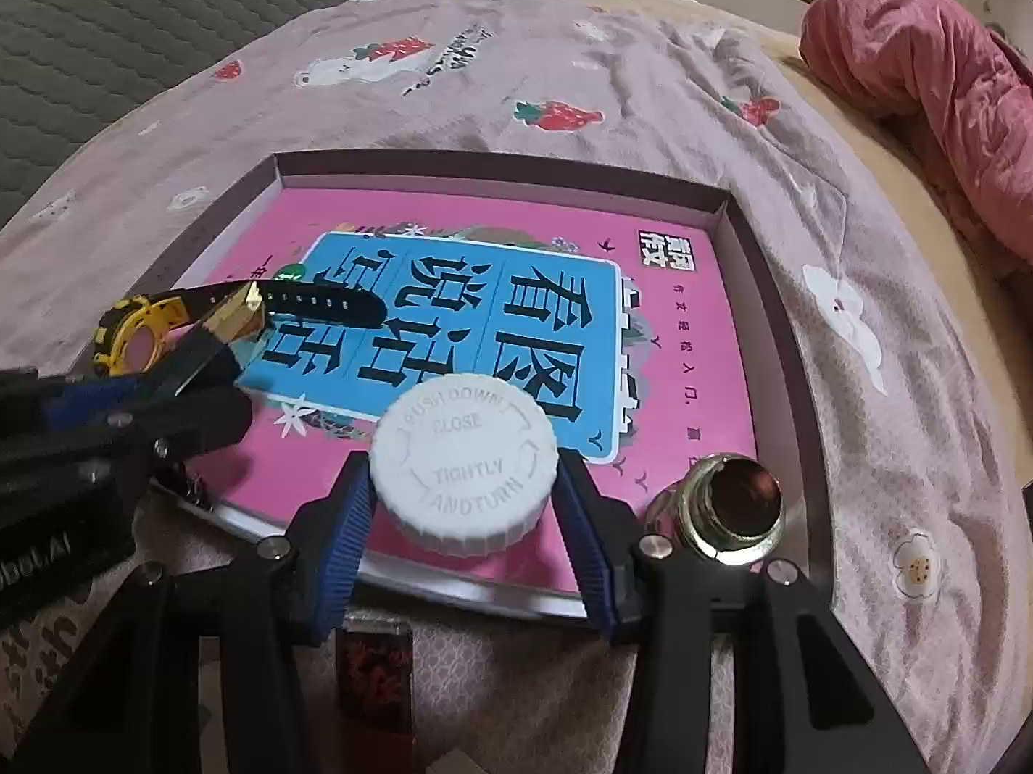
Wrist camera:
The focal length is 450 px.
Q: With image rows numbered from the top starting at zero, is the row number of the white cap seen at (464, 464) smaller than that of the watch?
A: No
Q: In a selfie-style mirrored version of this photo, is the watch on the right side?
A: Yes
Q: Using a depth slice that isolates whichever of the white cap seen at (464, 464) and the watch is nearer, would the slice contain the watch?
A: No
Q: Suppose a depth-based mist overlay is applied to the picture. Which of the white cap seen at (464, 464) or the watch would be hidden less by the mist?
A: The white cap
Q: If a robot that mixes up left and right were told to grab the one on the left in this view, which of the white cap seen at (464, 464) or the watch would it grab?
A: The white cap
Q: Picture a shutter sliding up over the image from the bottom. Which gets covered first: the watch or the white cap seen at (464, 464)?
A: The white cap
